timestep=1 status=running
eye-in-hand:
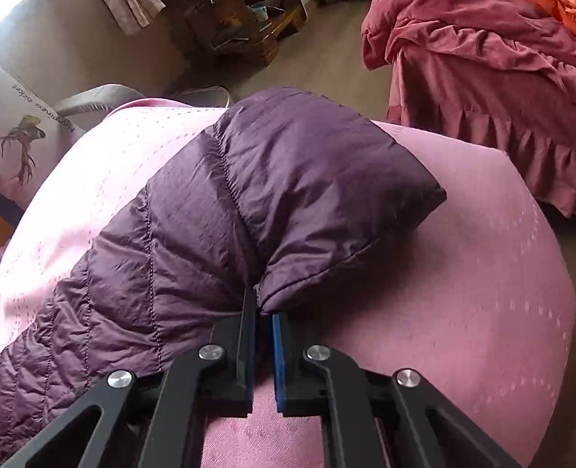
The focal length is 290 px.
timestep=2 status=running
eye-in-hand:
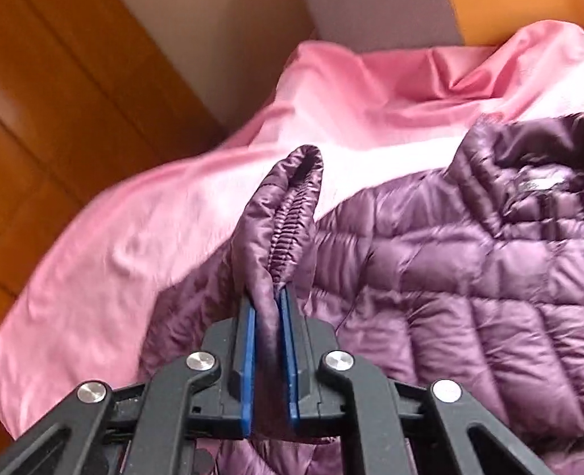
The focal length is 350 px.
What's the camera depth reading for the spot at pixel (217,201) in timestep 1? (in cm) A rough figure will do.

Roughly 13 centimeters from the viewpoint.

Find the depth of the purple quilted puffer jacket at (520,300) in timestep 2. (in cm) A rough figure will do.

Approximately 19 centimeters.

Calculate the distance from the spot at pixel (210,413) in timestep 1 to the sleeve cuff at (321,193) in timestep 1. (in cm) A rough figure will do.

9 centimeters or so.

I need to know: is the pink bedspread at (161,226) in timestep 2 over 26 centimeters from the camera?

yes

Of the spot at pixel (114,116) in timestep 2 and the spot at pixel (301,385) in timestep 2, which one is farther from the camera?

The farther one is the spot at pixel (114,116) in timestep 2.

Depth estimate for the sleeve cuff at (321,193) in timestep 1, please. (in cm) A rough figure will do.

Around 11 centimeters.

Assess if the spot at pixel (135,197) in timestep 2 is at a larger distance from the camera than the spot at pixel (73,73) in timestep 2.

no

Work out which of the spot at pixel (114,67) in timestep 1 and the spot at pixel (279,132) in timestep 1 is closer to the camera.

I'd say the spot at pixel (279,132) in timestep 1.

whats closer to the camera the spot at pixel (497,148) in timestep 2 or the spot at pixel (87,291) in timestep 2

The spot at pixel (497,148) in timestep 2 is in front.

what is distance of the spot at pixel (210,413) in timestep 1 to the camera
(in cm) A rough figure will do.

About 6 centimeters from the camera.

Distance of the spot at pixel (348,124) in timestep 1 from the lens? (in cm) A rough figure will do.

Roughly 13 centimeters.

